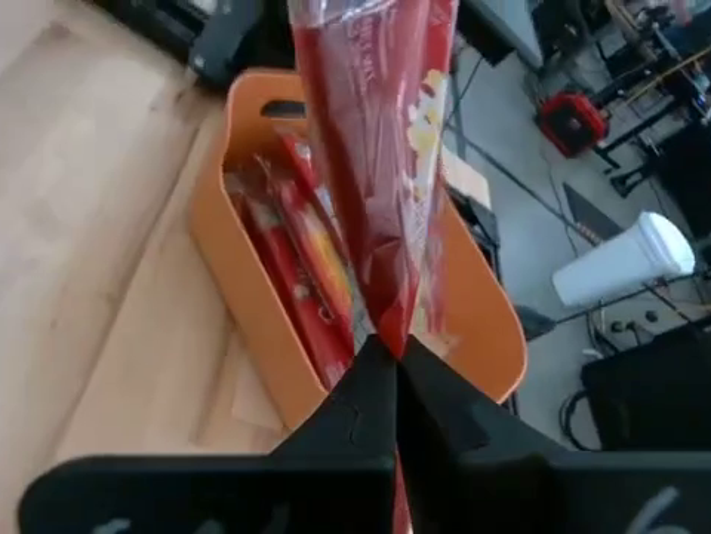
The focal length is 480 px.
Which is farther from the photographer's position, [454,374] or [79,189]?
[79,189]

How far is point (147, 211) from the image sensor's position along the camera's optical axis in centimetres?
36.2

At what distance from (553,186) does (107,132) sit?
3272 millimetres

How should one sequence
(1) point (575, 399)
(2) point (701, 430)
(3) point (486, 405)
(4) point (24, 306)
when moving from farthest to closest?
1. (1) point (575, 399)
2. (2) point (701, 430)
3. (4) point (24, 306)
4. (3) point (486, 405)

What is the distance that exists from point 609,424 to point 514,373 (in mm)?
2059

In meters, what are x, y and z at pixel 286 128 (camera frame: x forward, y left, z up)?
(0.392, 0.056, 0.113)

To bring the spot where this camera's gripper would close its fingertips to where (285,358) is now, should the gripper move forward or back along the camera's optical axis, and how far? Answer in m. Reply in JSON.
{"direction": "forward", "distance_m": 0.203}

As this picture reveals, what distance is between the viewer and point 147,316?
0.33 m

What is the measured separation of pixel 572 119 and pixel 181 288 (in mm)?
3694

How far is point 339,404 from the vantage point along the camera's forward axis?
7.1 centimetres

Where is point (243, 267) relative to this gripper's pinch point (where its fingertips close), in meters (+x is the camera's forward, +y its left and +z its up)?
(0.216, 0.086, 0.019)

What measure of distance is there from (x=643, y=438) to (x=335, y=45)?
7.706ft

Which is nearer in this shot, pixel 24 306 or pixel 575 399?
pixel 24 306

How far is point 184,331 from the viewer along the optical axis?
0.34 metres

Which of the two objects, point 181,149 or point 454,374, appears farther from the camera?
point 181,149

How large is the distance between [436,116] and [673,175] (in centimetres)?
541.1

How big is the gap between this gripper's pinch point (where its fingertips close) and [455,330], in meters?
0.33

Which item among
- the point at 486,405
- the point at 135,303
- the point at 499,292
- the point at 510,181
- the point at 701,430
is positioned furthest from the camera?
the point at 510,181

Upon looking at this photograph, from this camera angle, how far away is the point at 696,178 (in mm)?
4647

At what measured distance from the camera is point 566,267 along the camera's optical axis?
2.59 m

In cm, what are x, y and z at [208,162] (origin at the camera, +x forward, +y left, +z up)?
(34.6, 10.7, 7.6)

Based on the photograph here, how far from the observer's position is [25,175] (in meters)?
0.32

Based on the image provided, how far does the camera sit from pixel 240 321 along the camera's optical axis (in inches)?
13.83

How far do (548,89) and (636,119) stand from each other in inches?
31.43

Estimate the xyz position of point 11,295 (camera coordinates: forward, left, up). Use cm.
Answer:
(28.0, 20.4, -1.7)

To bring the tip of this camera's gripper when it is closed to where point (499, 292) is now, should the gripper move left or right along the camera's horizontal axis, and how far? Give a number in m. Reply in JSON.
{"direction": "right", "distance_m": 0.110}

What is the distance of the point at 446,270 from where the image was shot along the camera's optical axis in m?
0.42
